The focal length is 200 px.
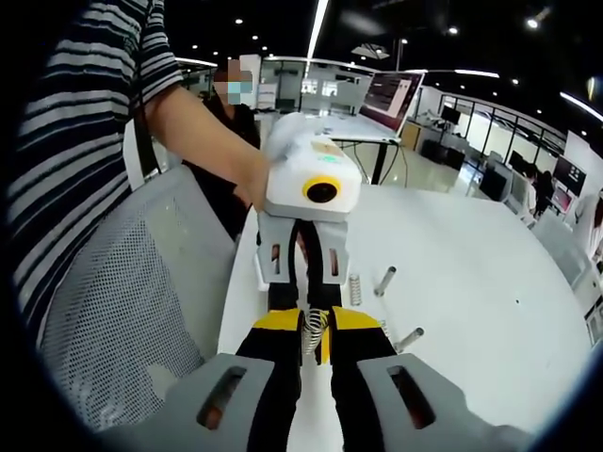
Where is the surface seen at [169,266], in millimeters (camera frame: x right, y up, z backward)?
(-167, -51, -190)

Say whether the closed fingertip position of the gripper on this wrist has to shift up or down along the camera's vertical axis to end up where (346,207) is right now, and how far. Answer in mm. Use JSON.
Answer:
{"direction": "up", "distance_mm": 75}

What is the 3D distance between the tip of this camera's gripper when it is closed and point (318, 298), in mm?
28

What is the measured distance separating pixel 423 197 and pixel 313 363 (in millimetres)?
592

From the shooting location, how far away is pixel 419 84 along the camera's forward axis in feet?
1.370

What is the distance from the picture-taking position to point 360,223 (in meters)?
0.425

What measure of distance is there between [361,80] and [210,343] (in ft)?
19.380

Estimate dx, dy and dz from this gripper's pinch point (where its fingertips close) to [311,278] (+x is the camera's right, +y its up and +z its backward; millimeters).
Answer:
(-2, 14, -43)

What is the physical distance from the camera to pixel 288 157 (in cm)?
13.7

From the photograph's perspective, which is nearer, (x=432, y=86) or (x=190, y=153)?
(x=190, y=153)

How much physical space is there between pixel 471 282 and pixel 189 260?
0.499 m

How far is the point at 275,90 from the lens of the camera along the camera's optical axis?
174.96 inches

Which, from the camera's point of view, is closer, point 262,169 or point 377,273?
point 262,169

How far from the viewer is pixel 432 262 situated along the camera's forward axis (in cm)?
34.0

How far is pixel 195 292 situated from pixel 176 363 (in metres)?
0.102

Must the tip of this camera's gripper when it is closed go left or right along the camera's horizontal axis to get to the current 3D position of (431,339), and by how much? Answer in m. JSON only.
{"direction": "right", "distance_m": 0.172}

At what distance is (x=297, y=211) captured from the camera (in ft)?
0.539

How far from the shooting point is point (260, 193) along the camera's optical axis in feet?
0.654

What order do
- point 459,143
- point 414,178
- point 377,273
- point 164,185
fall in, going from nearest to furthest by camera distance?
point 164,185 → point 377,273 → point 414,178 → point 459,143

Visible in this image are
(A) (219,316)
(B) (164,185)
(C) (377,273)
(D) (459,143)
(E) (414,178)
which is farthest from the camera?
(D) (459,143)

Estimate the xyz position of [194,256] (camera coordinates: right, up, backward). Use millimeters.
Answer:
(-157, -46, -237)

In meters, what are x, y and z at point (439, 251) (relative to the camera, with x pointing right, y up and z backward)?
(0.283, -0.063, -0.366)

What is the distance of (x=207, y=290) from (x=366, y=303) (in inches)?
9.00

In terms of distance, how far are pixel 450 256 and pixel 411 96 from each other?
0.470 meters

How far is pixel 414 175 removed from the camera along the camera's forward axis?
309.8 cm

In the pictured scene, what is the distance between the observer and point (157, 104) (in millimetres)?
175

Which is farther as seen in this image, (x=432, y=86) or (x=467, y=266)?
(x=432, y=86)
